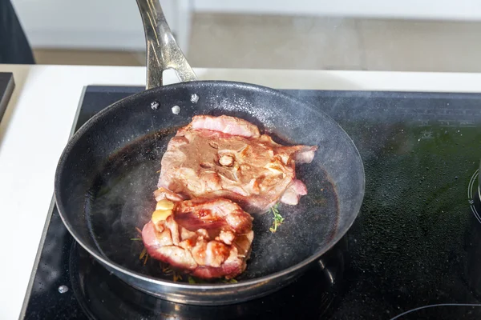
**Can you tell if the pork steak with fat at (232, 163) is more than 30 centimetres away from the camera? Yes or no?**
yes

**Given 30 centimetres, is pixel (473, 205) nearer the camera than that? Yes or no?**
no

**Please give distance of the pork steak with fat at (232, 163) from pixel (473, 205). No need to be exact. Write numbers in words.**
twenty-five centimetres

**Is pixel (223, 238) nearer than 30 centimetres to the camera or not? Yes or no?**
no

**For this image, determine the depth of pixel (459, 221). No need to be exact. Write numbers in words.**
sixty-nine centimetres

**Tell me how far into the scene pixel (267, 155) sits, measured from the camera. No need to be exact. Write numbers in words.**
seventy-one centimetres

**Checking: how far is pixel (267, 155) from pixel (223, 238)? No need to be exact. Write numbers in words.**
eleven centimetres

